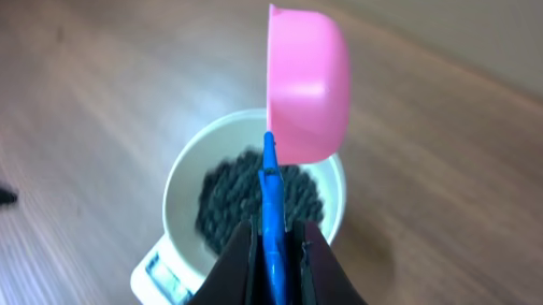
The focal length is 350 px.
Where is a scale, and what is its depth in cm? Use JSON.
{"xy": [158, 289], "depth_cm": 36.8}
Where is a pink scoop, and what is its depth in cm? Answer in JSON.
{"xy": [309, 73], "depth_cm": 13.7}
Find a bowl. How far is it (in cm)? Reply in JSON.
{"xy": [234, 133], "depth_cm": 37.5}
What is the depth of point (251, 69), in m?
0.523
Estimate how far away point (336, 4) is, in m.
0.562
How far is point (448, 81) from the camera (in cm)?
46.0
